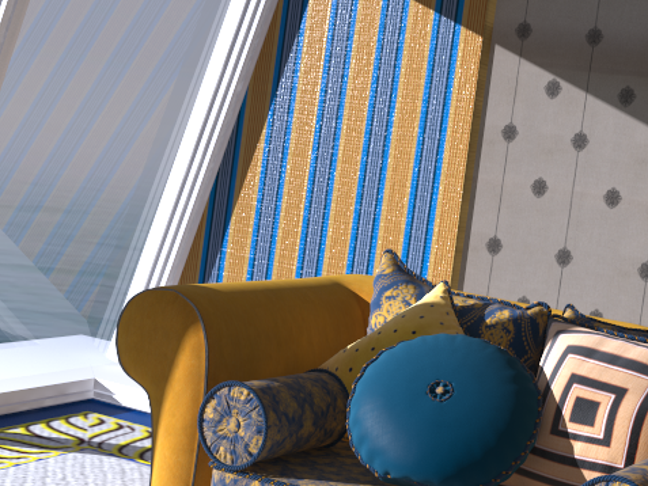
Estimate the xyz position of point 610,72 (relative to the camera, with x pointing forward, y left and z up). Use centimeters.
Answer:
(471, -114, 68)

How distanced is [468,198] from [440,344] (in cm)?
214

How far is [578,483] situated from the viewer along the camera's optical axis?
9.36 feet

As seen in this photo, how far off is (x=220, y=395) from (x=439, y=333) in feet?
1.93

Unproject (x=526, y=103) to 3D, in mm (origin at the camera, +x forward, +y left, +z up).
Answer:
(4901, -833, 574)

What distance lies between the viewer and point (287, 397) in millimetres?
3079

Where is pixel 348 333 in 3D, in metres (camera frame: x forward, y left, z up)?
(3.66, -0.08, -0.27)

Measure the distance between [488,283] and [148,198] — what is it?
2620cm

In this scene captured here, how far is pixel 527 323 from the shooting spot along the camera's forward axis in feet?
10.7

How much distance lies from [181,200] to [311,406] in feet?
8.63

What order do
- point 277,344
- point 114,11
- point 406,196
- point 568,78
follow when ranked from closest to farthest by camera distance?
point 277,344, point 568,78, point 406,196, point 114,11

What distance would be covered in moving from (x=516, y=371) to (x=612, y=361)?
24 cm

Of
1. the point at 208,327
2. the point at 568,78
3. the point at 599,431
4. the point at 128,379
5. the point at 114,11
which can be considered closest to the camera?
the point at 599,431

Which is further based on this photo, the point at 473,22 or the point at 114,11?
the point at 114,11

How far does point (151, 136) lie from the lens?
30.4 m

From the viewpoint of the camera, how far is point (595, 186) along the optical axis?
4.75 m

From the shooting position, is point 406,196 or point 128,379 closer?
point 406,196

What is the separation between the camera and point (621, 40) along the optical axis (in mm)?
4687

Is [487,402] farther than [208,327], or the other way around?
[208,327]

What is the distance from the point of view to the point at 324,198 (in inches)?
211

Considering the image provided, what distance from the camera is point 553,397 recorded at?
294 cm

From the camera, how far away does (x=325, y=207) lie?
5.35 metres

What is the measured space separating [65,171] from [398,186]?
25.1 metres
